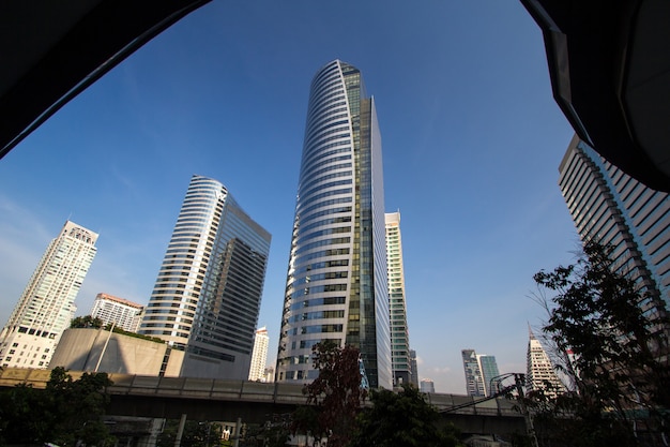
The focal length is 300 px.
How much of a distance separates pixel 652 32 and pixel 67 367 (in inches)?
2935

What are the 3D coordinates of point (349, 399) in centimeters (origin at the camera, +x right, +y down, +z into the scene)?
(77, 939, 1608)

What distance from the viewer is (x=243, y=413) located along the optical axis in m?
23.2

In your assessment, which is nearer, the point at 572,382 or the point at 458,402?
the point at 572,382

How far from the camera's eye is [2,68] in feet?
12.5

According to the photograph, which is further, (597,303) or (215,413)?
(215,413)

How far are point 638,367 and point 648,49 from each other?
11.9m

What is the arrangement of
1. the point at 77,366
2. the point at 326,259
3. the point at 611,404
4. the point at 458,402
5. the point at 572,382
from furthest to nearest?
1. the point at 326,259
2. the point at 77,366
3. the point at 458,402
4. the point at 572,382
5. the point at 611,404

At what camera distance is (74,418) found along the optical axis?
2086cm

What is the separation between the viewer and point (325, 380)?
55.7ft

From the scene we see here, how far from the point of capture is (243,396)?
23.0m

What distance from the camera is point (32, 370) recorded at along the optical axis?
1000 inches

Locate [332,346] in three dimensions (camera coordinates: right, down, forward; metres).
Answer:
(-0.17, 7.71, 18.83)

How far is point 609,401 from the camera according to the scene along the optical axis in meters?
11.6

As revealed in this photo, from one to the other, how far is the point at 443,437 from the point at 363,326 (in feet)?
193

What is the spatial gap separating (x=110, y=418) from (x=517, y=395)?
55104mm

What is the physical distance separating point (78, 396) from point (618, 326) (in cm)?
3152

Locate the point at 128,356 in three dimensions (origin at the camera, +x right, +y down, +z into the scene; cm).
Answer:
(-4199, 2705, 6122)

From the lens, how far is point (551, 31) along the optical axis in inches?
240

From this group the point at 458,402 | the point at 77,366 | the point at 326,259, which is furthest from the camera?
the point at 326,259

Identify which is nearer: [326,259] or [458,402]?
[458,402]

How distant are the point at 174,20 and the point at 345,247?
69.0 metres

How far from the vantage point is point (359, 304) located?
6931 centimetres
